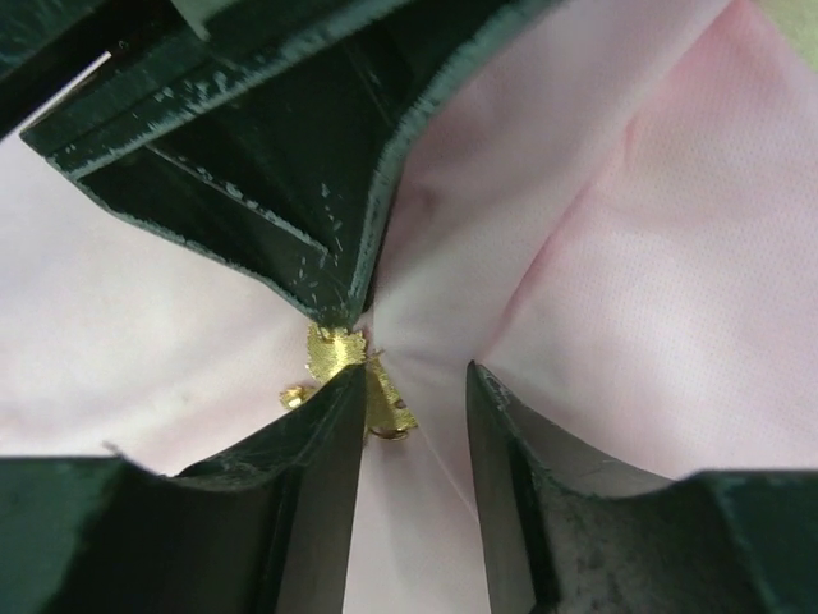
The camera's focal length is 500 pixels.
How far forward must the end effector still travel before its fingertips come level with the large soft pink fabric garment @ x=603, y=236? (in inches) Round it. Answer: 1 in.
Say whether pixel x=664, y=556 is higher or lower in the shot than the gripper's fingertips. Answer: Lower.
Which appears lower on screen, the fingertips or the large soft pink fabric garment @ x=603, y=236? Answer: The fingertips.
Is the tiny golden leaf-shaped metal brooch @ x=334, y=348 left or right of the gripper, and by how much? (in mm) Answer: 24 mm left.
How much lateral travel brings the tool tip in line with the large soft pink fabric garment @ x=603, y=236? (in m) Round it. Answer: 0.05 m right.
